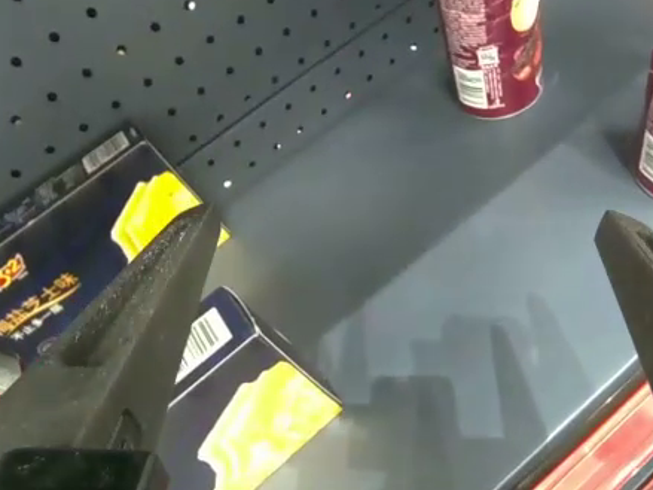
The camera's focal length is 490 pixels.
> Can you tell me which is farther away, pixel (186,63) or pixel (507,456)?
Pixel (186,63)
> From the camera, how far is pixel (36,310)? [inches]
11.2 inches
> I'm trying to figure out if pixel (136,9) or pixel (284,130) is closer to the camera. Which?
Pixel (136,9)
